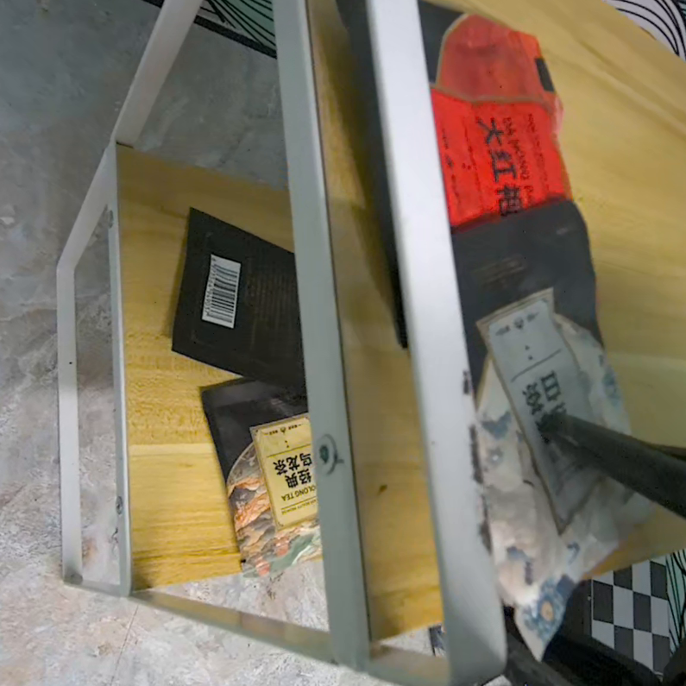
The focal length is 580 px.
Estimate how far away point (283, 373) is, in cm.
30.6
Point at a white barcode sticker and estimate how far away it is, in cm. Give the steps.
Location: (223, 268)
Edge pixels: (217, 324), (226, 259)
Size in the image = √((226 - 217)² + (324 - 259)²) = 66 px
True size ≈ 3.3 cm
Distance from the camera = focal length × true size / size in the image = 580 × 3.3 / 66 = 29.0 cm
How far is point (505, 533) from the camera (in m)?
0.142
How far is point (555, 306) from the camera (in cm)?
16.5
